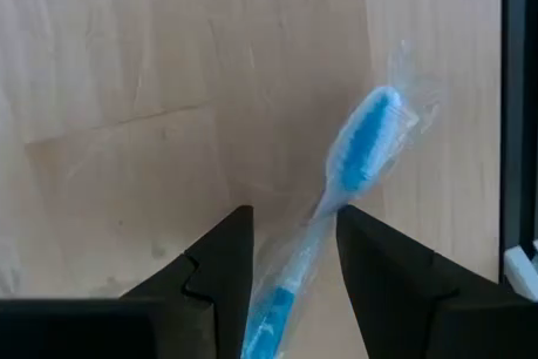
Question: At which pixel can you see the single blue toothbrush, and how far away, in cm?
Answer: (360,154), 11.0 cm

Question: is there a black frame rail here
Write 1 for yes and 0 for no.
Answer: 1

